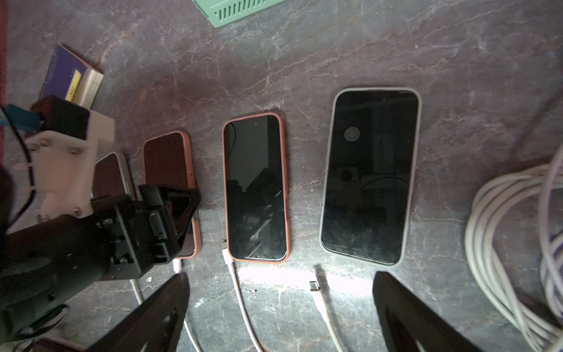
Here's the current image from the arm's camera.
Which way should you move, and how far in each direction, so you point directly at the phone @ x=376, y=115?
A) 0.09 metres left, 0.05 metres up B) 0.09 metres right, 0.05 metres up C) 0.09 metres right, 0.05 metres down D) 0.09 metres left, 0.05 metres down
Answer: B) 0.09 metres right, 0.05 metres up
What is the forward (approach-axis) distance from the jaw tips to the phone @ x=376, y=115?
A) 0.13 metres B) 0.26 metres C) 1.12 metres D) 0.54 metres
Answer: A) 0.13 metres
